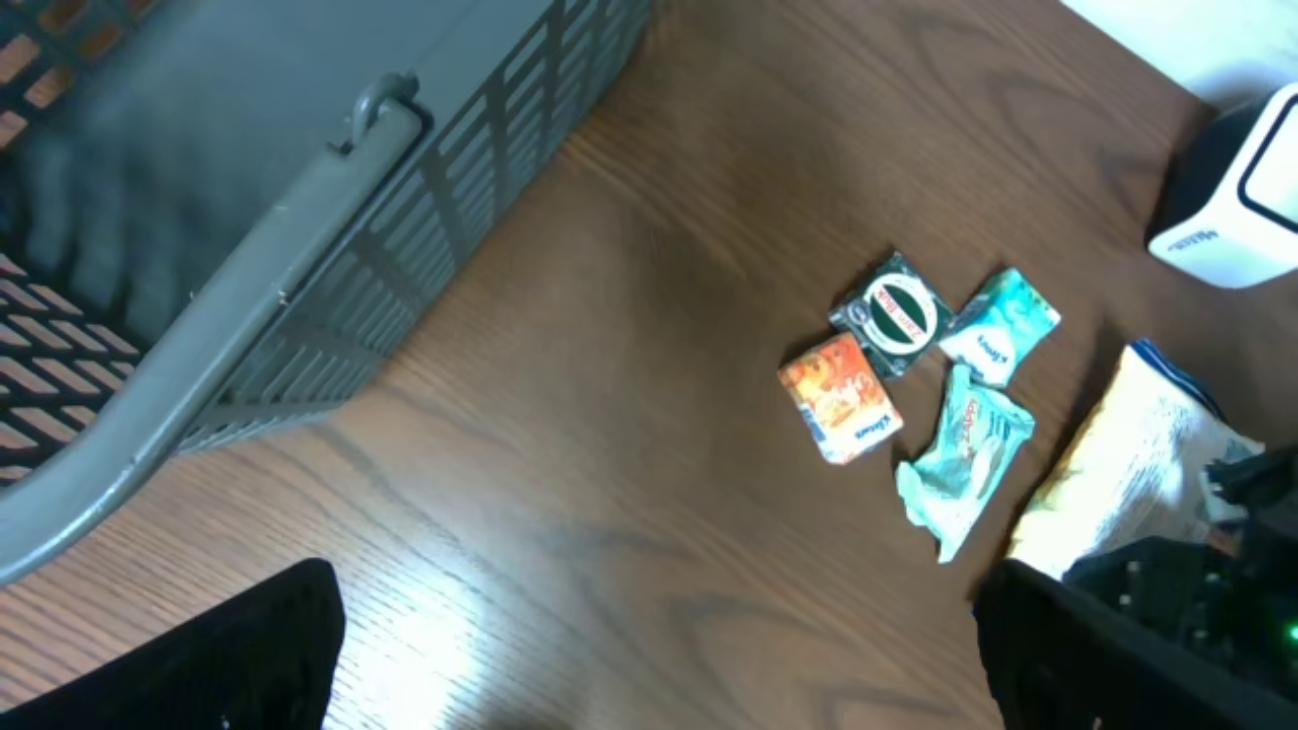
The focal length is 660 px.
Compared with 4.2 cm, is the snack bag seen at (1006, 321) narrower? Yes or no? No
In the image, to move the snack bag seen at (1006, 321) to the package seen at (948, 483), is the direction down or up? Down
